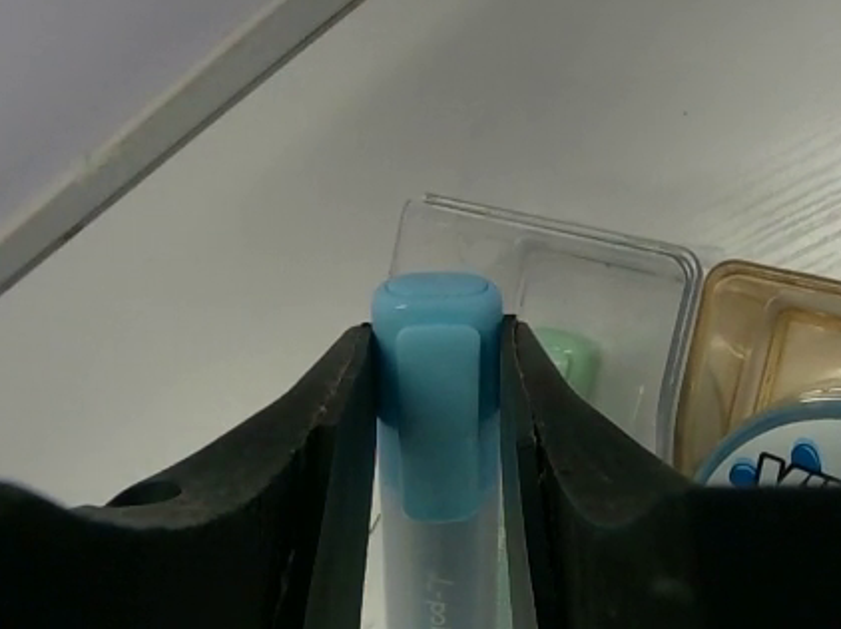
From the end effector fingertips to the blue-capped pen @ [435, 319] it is 0.5 in.
